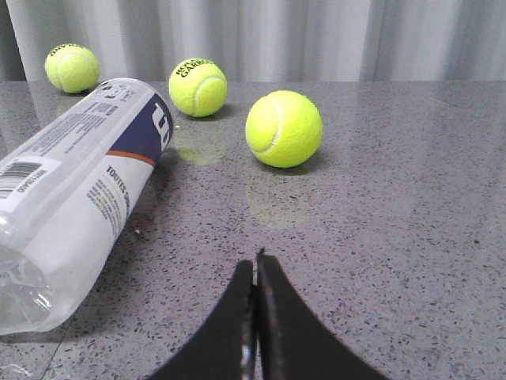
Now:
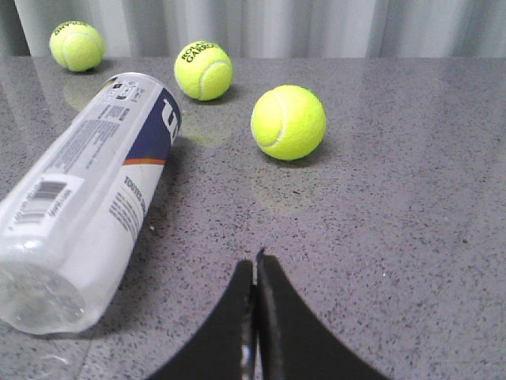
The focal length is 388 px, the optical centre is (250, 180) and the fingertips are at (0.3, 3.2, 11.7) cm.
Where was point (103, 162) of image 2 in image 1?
[84, 149]
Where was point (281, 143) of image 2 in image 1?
[277, 147]
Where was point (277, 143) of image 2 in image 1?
[272, 147]
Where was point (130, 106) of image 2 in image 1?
[119, 104]
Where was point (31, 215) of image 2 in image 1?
out of view
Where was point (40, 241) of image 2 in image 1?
[4, 217]
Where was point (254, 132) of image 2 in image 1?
[249, 139]
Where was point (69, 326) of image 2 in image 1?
[34, 325]
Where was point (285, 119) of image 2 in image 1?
[280, 121]
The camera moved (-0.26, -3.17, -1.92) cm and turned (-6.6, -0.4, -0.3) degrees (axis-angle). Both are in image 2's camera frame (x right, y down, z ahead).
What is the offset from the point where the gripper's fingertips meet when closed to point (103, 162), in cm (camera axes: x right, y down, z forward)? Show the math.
Same point in image 1: (84, 149)
Lens distortion: small
Without the rotation = (84, 149) rotated by (6.6, 0.4, 0.3) degrees = (85, 103)
Disparity in y = 103 - 162 = -59 px
Pixels from centre = 103 - 180 = -77 px
Depth = (focal length · move down - pixels from centre · move ahead) / disparity = (388 · (-3.17) - (-77) · (-1.92)) / (-59) = (-1229.96 - 147.84) / (-59) = -1377.8 / (-59) = 23.4 cm
Right of the camera = (x - centre x) · depth / focal length = (103 - 250) · 23.4 / 388 = -8.9 cm
Down from the camera = (y - centre y) · depth / focal length = (162 - 180) · 23.4 / 388 = -1.1 cm
Offset = (right, down, depth) - fingertips = (-8.9, -1.1, 23.4) - (0.3, 3.2, 11.7) = (-9.2, -4.3, 11.7) cm
Between the fingers? no
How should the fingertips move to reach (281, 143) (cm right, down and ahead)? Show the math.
Same point in image 1: (277, 147)
Lens distortion: small
Without the rotation = (277, 147) rotated by (6.6, 0.4, 0.3) degrees = (280, 101)
Disparity in y = 101 - 143 = -42 px
Pixels from centre = 101 - 180 = -79 px
Depth = (focal length · move down - pixels from centre · move ahead) / disparity = (388 · (-3.17) - (-79) · (-1.92)) / (-42) = (-1229.96 - 151.68) / (-42) = -1381.64 / (-42) = 32.9 cm
Right of the camera = (x - centre x) · depth / focal length = (281 - 250) · 32.9 / 388 = 2.6 cm
Down from the camera = (y - centre y) · depth / focal length = (143 - 180) · 32.9 / 388 = -3.1 cm
Offset = (right, down, depth) - fingertips = (2.6, -3.1, 32.9) - (0.3, 3.2, 11.7) = (2.3, -6.3, 21.2) cm
Between the fingers? no
